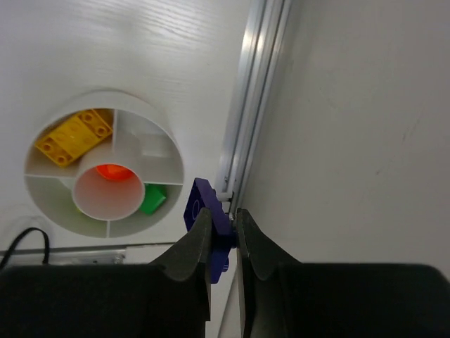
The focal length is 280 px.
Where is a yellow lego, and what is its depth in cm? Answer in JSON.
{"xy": [86, 128], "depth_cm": 25.9}
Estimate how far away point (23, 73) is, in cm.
28.8
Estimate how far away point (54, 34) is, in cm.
28.1
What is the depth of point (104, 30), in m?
0.292
